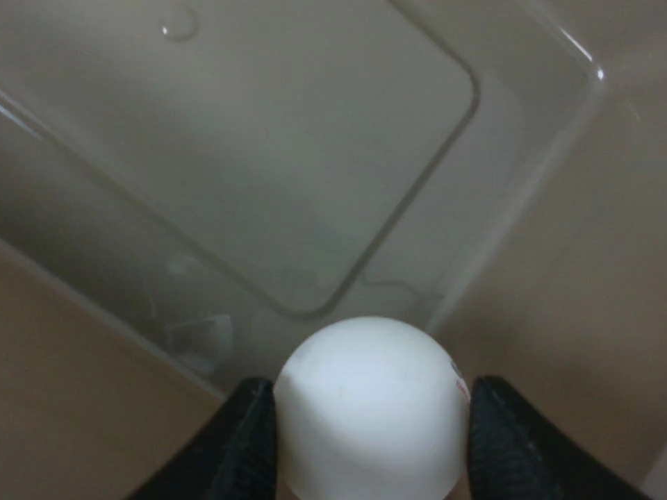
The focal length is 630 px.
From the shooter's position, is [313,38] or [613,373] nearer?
[613,373]

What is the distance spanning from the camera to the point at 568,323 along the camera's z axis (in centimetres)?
16.9

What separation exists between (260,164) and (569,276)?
0.10 meters

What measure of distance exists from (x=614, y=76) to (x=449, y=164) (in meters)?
0.07

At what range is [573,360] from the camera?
0.525 feet

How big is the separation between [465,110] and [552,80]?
0.03 meters

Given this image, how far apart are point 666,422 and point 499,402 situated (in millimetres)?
52

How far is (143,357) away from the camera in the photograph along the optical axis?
183mm

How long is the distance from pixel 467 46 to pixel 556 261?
7.7cm

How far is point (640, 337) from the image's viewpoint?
0.481 feet

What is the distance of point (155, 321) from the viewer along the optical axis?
0.19 meters

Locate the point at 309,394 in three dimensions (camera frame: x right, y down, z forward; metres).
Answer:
(-0.004, 0.025, 0.110)

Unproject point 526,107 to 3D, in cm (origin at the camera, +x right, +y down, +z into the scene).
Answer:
(6.5, -4.8, 21.3)

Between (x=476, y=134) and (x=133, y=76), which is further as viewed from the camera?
(x=476, y=134)

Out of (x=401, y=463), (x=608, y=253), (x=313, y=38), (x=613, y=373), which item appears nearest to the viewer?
(x=401, y=463)

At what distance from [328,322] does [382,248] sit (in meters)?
0.03

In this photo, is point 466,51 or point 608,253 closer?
point 608,253

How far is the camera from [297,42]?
0.646ft

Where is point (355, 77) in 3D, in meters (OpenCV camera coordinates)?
(0.007, -0.055, 0.200)

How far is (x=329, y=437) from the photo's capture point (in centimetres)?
10.6

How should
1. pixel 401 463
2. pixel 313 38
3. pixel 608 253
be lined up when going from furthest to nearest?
pixel 313 38
pixel 608 253
pixel 401 463

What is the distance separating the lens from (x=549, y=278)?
184mm

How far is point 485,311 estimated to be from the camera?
0.20 metres
